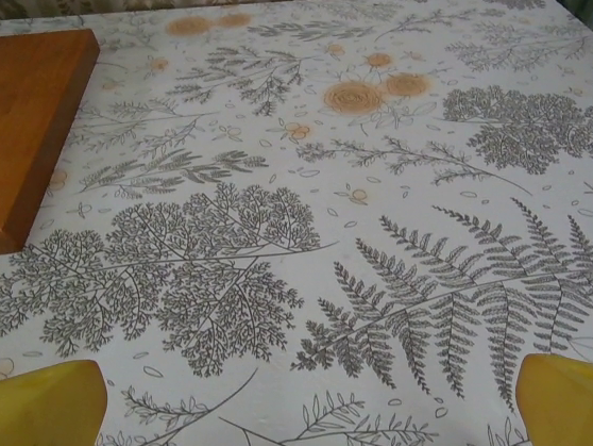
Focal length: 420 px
**Where along the depth axis is point (472, 177), counting from the camera in inches?**
9.1 inches

**Could you figure out which of point (387, 195) and point (507, 403) is farther away?**
Point (387, 195)

**is the camera less than 3 inches away from point (233, 339)
(yes/no)**
No

